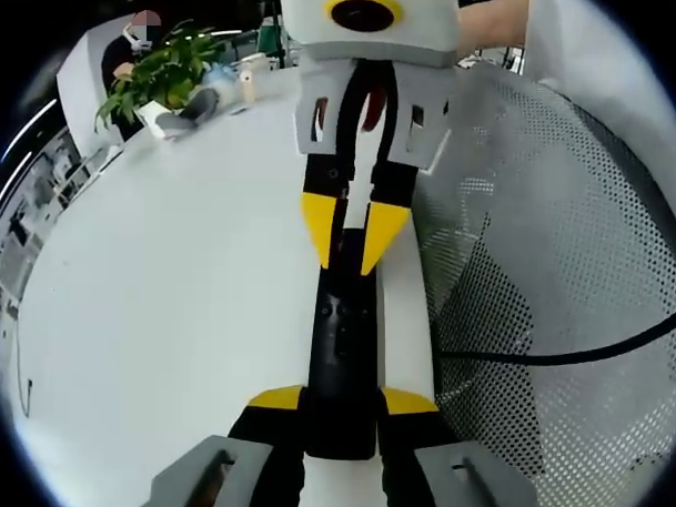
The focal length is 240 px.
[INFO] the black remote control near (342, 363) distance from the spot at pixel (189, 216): 22.4 cm
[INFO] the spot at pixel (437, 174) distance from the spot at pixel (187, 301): 25.9 cm
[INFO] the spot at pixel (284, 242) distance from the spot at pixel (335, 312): 8.2 cm
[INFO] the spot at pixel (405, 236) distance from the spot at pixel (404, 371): 10.6 cm
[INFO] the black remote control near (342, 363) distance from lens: 11.8 cm
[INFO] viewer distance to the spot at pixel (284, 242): 18.9 cm
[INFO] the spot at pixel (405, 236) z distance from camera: 18.7 cm
